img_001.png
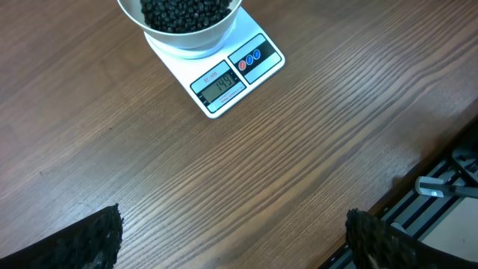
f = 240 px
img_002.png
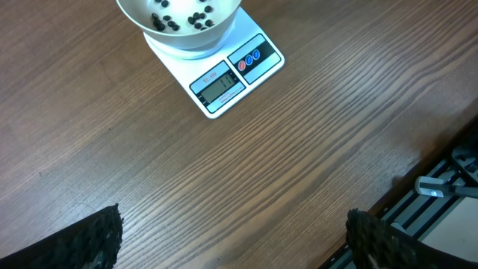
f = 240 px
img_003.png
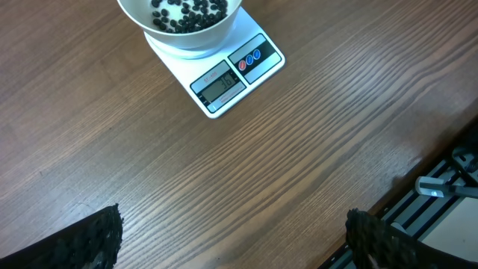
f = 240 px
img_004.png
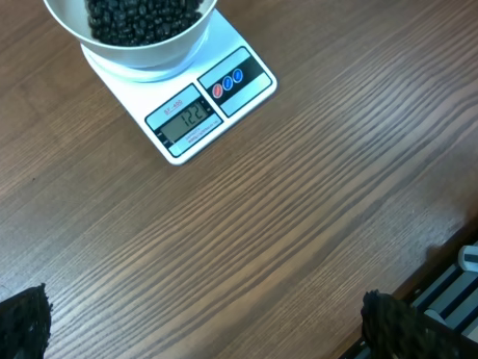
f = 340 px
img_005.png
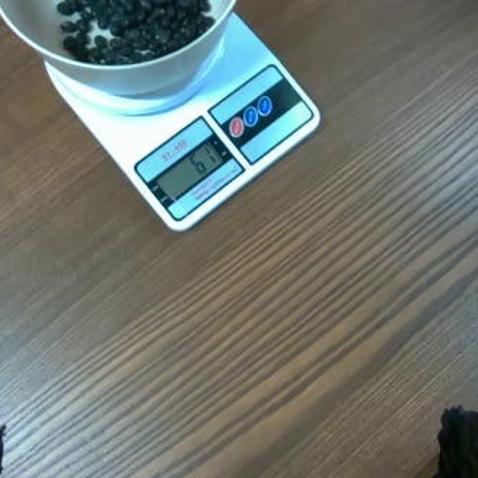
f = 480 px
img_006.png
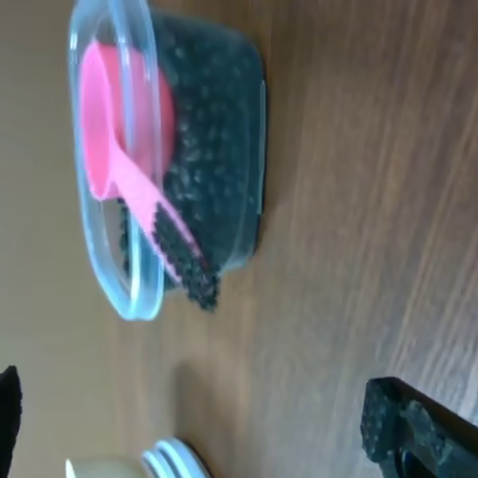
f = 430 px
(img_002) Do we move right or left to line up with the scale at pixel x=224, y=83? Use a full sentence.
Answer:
To center on the scale at pixel x=224, y=83, the arm must translate left.
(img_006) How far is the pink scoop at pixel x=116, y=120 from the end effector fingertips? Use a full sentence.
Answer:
From the fingertips, the distance to the pink scoop at pixel x=116, y=120 comes to 122 mm.
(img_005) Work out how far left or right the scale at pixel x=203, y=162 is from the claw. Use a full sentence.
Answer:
The arm's lateral step to align the jaws with the scale at pixel x=203, y=162 is 22 mm to the left.
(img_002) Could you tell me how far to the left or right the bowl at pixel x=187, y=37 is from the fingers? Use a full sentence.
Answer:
The lateral move that lines the hand up with the bowl at pixel x=187, y=37 is 62 mm to the left.
